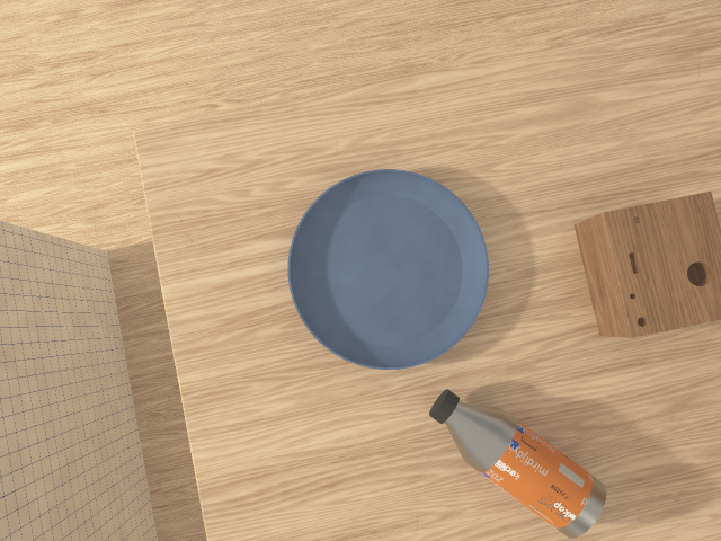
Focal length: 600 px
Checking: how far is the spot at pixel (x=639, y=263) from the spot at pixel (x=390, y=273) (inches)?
8.9 inches
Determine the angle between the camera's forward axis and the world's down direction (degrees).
5°
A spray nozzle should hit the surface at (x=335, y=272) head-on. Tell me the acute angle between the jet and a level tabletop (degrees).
90°
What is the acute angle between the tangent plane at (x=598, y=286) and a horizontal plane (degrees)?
90°
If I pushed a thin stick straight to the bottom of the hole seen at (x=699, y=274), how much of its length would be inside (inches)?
0.8 inches
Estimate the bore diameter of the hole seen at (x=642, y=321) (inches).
0.3 inches
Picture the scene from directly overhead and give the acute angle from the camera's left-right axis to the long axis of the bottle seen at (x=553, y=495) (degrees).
36°
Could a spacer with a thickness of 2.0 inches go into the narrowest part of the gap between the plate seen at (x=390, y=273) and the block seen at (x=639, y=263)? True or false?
True
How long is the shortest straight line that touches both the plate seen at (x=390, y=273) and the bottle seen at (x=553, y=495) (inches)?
1.2 inches
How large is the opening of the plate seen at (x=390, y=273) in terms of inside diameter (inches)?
7.5 inches
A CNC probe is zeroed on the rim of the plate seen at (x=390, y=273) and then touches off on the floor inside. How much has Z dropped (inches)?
0.7 inches
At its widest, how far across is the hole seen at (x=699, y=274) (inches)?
0.9 inches
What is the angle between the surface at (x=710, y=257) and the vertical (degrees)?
89°
